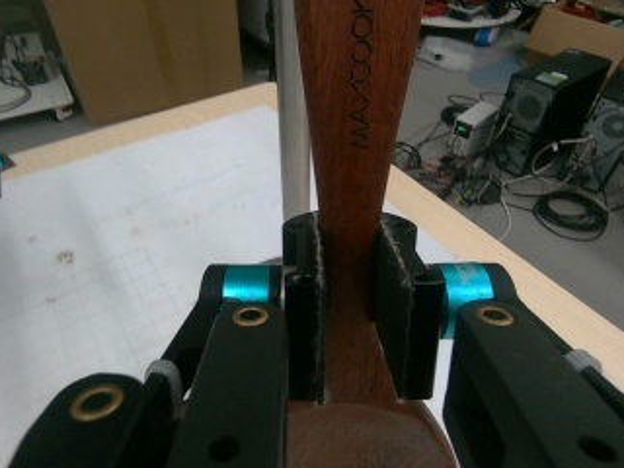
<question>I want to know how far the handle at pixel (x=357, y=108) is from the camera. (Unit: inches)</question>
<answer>3.0 in</answer>
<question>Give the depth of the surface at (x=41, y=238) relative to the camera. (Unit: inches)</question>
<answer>17.6 in</answer>
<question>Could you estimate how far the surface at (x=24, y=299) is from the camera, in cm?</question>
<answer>38.8 cm</answer>
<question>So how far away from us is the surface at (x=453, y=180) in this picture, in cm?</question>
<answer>159.5 cm</answer>
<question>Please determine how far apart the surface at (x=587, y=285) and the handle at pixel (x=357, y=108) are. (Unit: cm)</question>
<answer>145.1 cm</answer>
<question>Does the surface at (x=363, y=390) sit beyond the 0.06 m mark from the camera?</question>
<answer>yes</answer>
